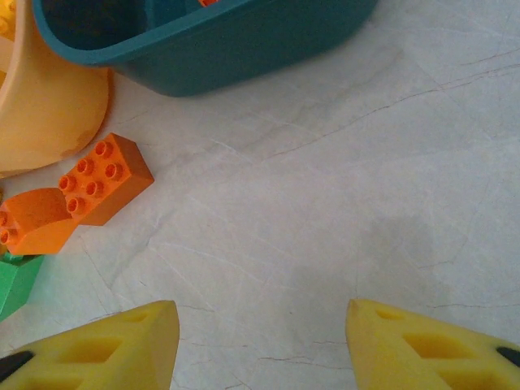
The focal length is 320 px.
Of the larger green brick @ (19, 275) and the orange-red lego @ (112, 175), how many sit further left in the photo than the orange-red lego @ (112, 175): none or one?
one
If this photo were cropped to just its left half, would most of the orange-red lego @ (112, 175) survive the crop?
yes
